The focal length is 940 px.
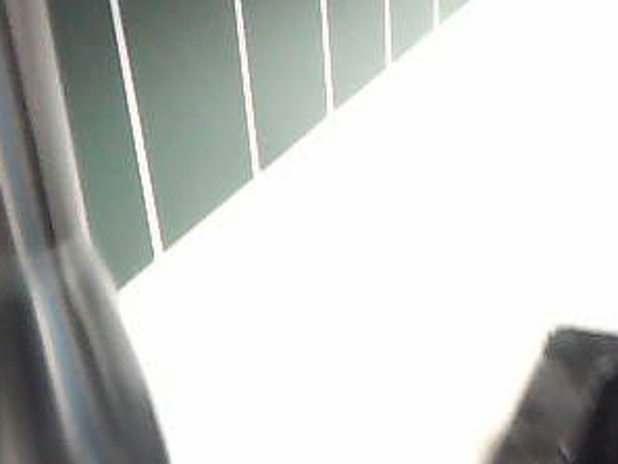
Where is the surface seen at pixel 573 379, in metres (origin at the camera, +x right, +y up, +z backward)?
(0.098, -0.055, -0.355)

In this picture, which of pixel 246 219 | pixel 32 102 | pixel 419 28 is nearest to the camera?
pixel 32 102

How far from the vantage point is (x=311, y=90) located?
447 millimetres

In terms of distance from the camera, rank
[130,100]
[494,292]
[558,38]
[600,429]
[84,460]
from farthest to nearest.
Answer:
[558,38], [494,292], [600,429], [130,100], [84,460]

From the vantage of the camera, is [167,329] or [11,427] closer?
[11,427]

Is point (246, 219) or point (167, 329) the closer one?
point (167, 329)

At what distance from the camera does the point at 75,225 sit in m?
0.162

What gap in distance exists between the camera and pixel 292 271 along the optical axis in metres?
0.423

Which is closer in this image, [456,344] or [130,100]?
[130,100]

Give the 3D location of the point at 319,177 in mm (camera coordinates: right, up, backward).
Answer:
(5, 25, -441)

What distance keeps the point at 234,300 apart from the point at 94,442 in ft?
0.682

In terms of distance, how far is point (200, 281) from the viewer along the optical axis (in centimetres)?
35.2

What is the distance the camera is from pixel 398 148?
0.538 m

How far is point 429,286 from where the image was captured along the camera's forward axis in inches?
16.98

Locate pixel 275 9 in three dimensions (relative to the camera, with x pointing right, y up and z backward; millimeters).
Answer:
(-14, 93, -404)

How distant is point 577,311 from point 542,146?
0.619ft

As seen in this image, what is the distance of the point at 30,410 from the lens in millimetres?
163

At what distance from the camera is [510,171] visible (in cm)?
54.0

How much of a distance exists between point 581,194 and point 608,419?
17.5 centimetres

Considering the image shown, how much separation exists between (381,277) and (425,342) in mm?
58

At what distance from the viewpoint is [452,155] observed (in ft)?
1.870

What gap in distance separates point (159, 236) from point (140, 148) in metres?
0.035

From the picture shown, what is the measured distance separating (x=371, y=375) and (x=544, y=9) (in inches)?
20.58
